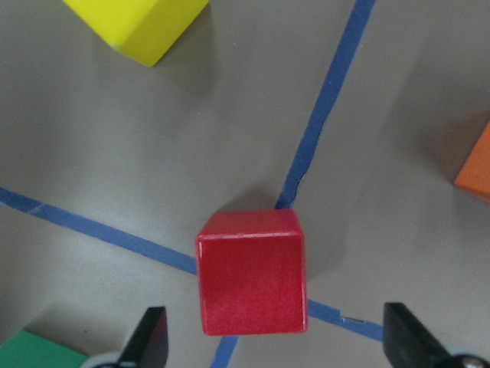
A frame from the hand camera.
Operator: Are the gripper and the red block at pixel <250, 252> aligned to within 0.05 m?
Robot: Yep
